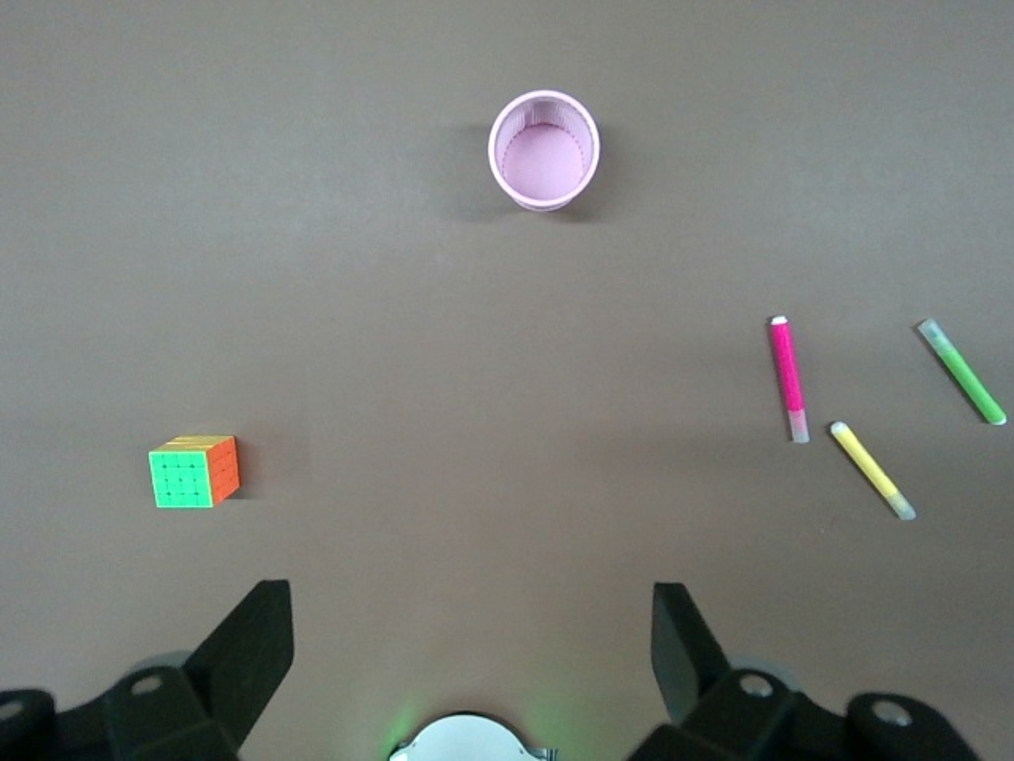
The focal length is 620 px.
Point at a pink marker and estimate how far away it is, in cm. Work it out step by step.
Position in the image: (780, 324)
Endpoints: (778, 316), (801, 442)
Span in pixels = √((801 - 778)² + (442 - 316)²) = 128 px
Physical span ≈ 13.4 cm
Depth = focal length × physical span / span in pixels = 620 × 13.4 / 128 = 64.9 cm
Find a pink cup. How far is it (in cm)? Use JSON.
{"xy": [544, 138], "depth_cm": 58.3}
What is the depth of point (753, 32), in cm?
56.0
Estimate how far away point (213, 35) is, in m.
0.583
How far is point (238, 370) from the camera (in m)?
0.649
